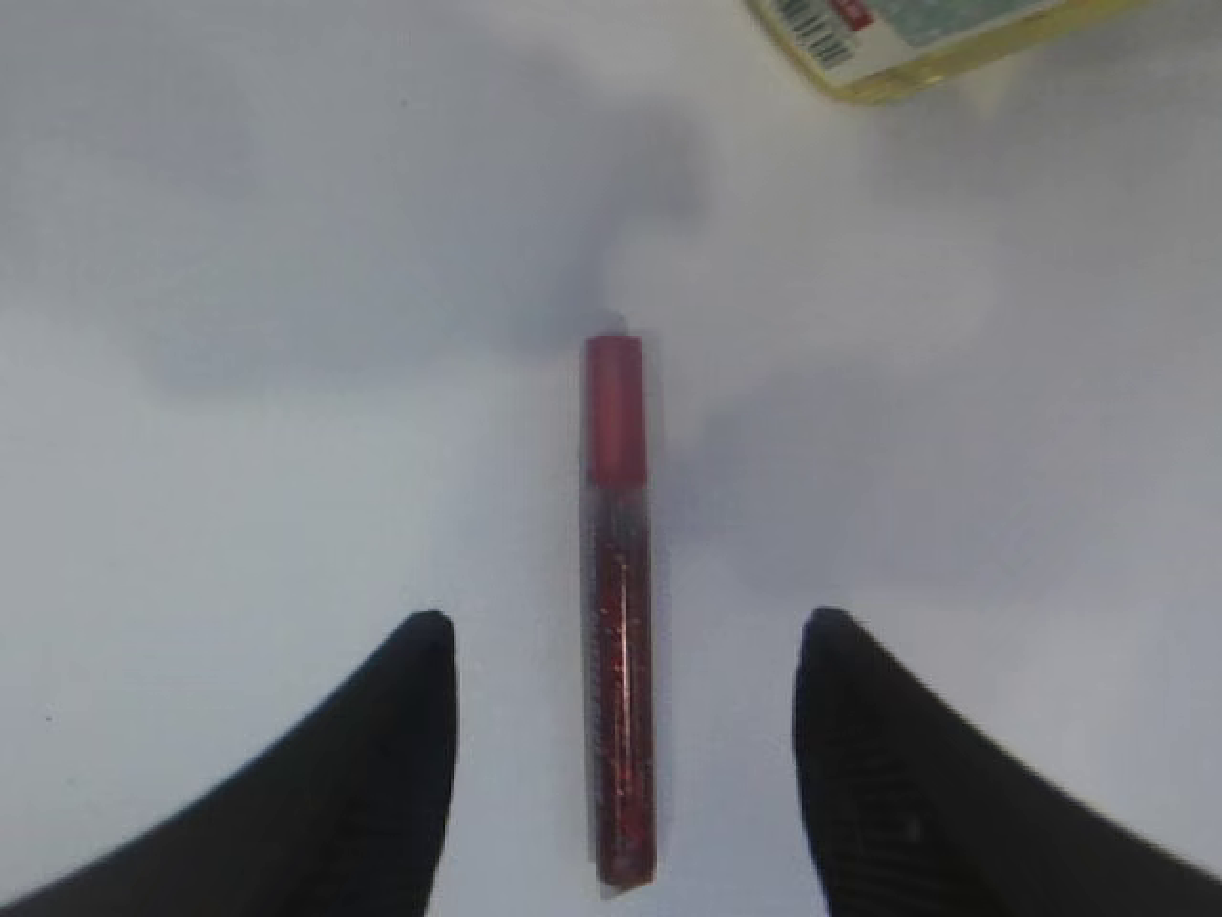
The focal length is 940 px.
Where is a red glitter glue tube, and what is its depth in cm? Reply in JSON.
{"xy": [615, 612], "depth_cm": 20.3}
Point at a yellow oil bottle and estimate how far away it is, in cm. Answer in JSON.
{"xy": [917, 29], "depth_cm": 17.8}
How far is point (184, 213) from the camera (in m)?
0.19
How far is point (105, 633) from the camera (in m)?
0.19
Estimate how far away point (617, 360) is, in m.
0.20
